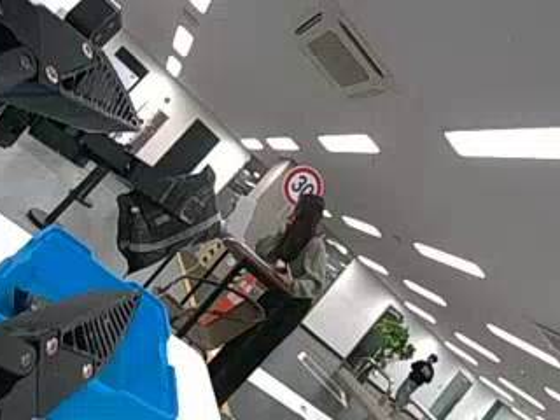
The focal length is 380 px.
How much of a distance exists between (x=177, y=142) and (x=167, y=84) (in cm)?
113.4

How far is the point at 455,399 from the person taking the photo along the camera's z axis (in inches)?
322.12

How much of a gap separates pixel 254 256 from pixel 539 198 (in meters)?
2.390

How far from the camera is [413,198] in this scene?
15.210 feet

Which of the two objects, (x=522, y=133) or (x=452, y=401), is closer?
(x=522, y=133)

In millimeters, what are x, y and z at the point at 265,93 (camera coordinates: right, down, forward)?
(-212, -1609, 5234)

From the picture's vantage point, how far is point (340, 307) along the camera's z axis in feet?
26.331

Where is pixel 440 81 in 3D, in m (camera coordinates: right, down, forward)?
(1.125, -0.909, 2.698)

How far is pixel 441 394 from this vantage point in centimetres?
815.0

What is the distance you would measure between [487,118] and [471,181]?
0.928m

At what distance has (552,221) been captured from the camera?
10.189 ft

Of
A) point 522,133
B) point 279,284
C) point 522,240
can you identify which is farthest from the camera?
point 522,240

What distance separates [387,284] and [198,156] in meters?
4.838

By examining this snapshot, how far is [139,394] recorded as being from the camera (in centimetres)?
47.1

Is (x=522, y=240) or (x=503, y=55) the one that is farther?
(x=522, y=240)

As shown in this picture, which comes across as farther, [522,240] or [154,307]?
[522,240]

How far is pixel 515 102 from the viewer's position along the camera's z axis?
7.773ft

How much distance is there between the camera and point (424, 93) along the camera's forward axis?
2.927m

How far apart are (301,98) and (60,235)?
426.3 centimetres

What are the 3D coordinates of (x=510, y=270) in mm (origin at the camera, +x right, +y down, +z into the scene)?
(2626, 691, 4403)

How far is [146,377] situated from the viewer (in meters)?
0.497

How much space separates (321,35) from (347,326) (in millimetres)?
6218

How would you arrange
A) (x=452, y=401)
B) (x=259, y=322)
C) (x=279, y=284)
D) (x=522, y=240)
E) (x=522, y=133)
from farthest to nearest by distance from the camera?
(x=452, y=401) → (x=522, y=240) → (x=522, y=133) → (x=259, y=322) → (x=279, y=284)
